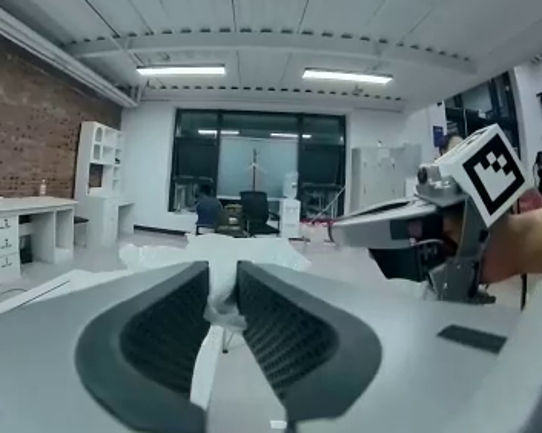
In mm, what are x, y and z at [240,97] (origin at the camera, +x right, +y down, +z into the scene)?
(-534, -2271, 4026)

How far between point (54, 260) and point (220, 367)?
7.429 feet

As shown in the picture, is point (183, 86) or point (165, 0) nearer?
point (165, 0)

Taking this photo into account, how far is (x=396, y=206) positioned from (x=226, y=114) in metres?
4.63

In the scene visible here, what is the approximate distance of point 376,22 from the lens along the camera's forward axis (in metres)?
1.91

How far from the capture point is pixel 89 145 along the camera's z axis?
268.2 cm

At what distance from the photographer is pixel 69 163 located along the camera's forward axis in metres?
2.59

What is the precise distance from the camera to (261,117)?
4416 mm

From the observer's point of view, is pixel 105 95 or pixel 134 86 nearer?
pixel 105 95

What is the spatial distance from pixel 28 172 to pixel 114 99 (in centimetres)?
212.7

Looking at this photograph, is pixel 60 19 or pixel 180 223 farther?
pixel 180 223

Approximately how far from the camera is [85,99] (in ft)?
8.48

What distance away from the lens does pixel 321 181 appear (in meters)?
4.78

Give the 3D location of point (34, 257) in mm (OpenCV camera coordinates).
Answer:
(-2747, 707, 1989)

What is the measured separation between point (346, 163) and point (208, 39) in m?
3.57

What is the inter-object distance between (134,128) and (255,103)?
251.6 cm

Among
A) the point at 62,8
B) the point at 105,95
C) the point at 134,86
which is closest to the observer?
the point at 62,8

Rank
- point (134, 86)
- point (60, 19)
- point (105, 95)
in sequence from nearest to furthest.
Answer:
point (60, 19) → point (105, 95) → point (134, 86)

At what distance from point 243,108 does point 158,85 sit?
5.729ft

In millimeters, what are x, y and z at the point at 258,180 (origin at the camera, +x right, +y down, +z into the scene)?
(-233, -708, 4605)

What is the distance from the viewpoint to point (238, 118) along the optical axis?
4.35 meters

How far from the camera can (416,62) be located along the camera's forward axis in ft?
7.68

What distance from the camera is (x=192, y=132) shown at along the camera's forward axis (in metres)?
4.24
